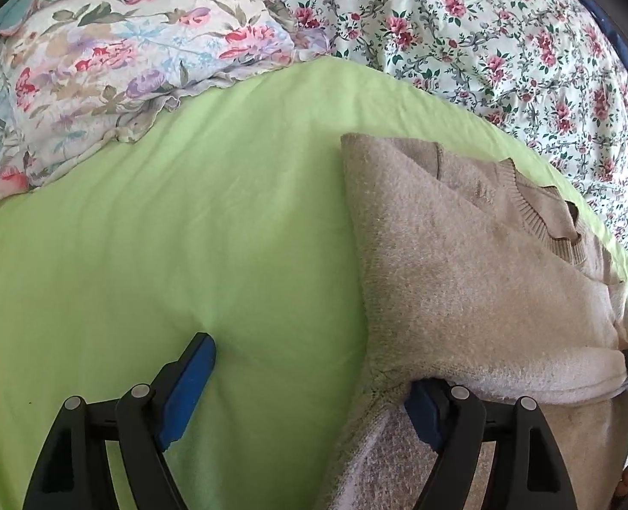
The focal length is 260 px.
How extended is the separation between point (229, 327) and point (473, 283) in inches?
4.71

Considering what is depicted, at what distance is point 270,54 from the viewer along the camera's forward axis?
0.263 m

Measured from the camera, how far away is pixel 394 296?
103 millimetres

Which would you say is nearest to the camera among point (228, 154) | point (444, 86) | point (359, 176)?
point (359, 176)

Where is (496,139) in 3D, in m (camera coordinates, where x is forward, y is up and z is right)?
(0.269, 0.158, 0.246)

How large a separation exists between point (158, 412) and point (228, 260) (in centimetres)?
8.5

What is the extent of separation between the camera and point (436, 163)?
18.2 cm

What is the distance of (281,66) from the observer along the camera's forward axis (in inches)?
10.23

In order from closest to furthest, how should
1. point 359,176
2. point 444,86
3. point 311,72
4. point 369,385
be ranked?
point 369,385 < point 359,176 < point 311,72 < point 444,86

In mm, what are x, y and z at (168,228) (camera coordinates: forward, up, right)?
(136, 16, -84)

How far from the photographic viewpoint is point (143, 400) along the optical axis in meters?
0.058

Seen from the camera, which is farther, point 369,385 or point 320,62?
point 320,62

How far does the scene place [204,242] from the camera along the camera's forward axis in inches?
5.30

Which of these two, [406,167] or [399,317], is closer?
[399,317]

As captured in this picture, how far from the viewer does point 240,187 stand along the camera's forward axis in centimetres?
16.0

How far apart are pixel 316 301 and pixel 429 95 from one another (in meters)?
0.332

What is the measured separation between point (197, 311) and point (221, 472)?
0.240 feet

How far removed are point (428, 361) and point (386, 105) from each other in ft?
0.858

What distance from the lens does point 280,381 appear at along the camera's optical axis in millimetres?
101

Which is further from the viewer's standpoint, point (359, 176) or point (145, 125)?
point (145, 125)

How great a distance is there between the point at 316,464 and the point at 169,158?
0.212m

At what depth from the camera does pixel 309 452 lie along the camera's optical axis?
8.5 centimetres

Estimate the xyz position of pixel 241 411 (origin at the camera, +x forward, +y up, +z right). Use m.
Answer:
(0.091, -0.063, -0.029)
